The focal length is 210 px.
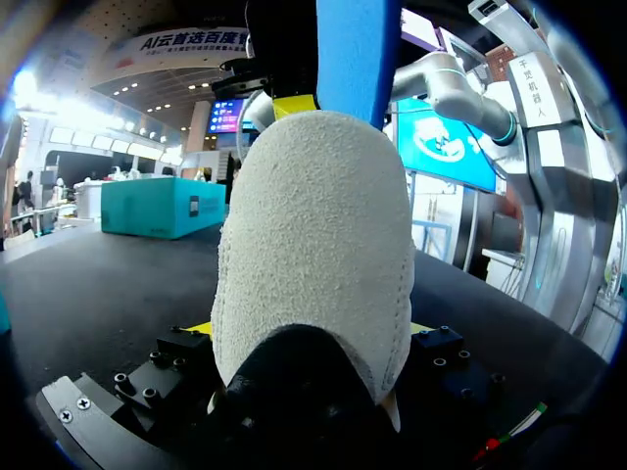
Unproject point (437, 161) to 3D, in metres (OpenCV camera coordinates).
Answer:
(0.998, -0.628, 1.346)

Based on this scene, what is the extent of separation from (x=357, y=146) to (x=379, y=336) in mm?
57

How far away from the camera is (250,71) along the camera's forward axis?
11.3 centimetres

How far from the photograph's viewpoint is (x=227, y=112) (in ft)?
18.708

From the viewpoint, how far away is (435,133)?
131.7 cm

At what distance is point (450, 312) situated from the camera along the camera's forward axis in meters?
0.196

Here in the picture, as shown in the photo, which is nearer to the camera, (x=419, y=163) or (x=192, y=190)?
(x=192, y=190)

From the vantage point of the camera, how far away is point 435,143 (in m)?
1.330

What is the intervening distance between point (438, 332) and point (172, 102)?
317.90 inches

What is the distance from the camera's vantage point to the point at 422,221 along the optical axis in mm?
2245

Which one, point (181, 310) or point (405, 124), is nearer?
point (181, 310)

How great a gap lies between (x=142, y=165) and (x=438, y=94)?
6.785m

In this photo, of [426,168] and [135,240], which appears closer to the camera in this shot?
[135,240]

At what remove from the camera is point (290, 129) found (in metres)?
0.057

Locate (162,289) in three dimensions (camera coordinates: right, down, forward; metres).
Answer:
(-0.170, 0.056, 0.186)

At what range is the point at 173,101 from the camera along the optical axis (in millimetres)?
4636

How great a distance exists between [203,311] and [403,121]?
5.726 ft
